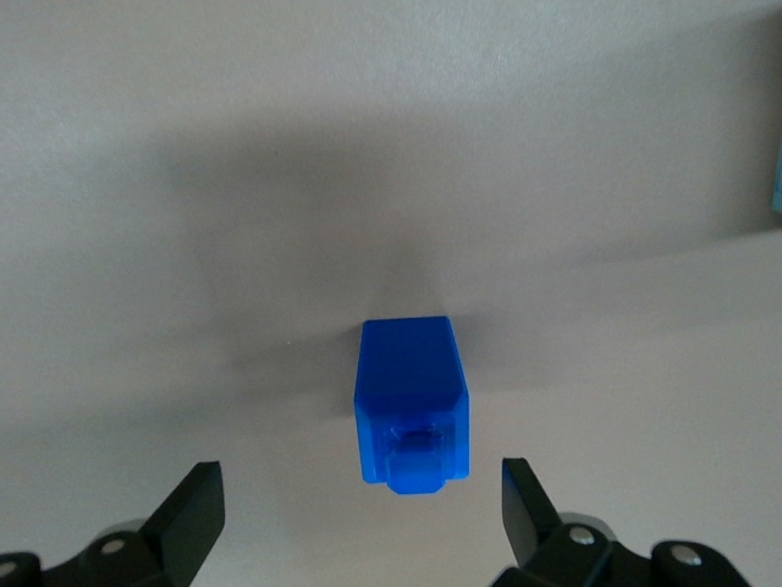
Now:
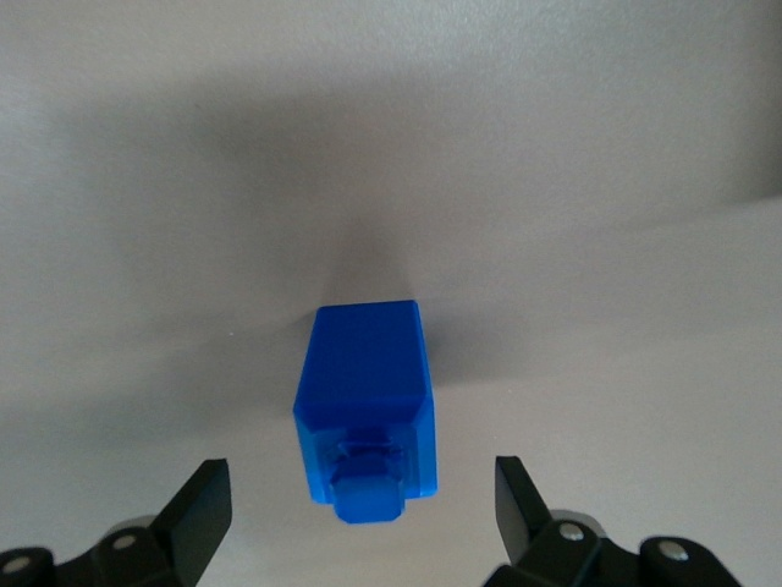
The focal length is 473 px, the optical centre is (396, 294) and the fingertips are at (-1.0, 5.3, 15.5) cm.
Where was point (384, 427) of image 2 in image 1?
[428, 415]
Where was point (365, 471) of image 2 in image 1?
[415, 448]
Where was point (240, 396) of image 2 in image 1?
[292, 398]
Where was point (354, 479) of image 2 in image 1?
[405, 457]
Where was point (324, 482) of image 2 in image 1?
[377, 462]
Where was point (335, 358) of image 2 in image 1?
[384, 361]
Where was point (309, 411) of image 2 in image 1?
[367, 399]
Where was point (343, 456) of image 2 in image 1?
[395, 439]
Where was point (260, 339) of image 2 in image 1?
[313, 348]
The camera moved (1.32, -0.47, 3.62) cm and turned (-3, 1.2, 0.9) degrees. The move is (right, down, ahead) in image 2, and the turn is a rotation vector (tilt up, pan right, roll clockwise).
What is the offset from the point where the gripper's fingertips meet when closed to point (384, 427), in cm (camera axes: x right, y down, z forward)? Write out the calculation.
Match in image 1: (428, 415)
Lens distortion: small
Without the rotation = (428, 415) rotated by (3, -1.2, -0.9) degrees = (419, 388)
Parallax in y = 388 - 427 = -39 px
Pixels from centre = 388 - 294 = 94 px
Depth = (focal length * move down - pixels from centre * move ahead) / parallax = (473 * (-0.47) - 94 * 3.62) / (-39) = (-222.31 - 340.28) / (-39) = -562.59 / (-39) = 14.4 cm
Right of the camera = (x - centre x) * depth / focal length = (384 - 396) * 14.4 / 473 = -0.4 cm
Down from the camera = (y - centre y) * depth / focal length = (427 - 294) * 14.4 / 473 = 4.0 cm
Offset = (right, down, depth) - fingertips = (-0.4, 4.0, 14.4) - (-1.0, 5.3, 15.5) = (0.6, -1.3, -1.1) cm
Between the fingers? maybe
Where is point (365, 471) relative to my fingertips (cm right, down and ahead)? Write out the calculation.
Match in image 1: (415, 448)
Lens distortion: small
Without the rotation = (415, 448) rotated by (3, -1.2, -0.9) degrees = (407, 421)
Parallax in y = 421 - 471 = -50 px
Pixels from centre = 421 - 294 = 127 px
Depth = (focal length * move down - pixels from centre * move ahead) / parallax = (473 * (-0.47) - 127 * 3.62) / (-50) = (-222.31 - 459.74) / (-50) = -682.05 / (-50) = 13.6 cm
Right of the camera = (x - centre x) * depth / focal length = (365 - 396) * 13.6 / 473 = -0.9 cm
Down from the camera = (y - centre y) * depth / focal length = (471 - 294) * 13.6 / 473 = 5.1 cm
Offset = (right, down, depth) - fingertips = (-0.9, 5.1, 13.6) - (-1.0, 5.3, 15.5) = (0.1, -0.2, -1.9) cm
Between the fingers? yes
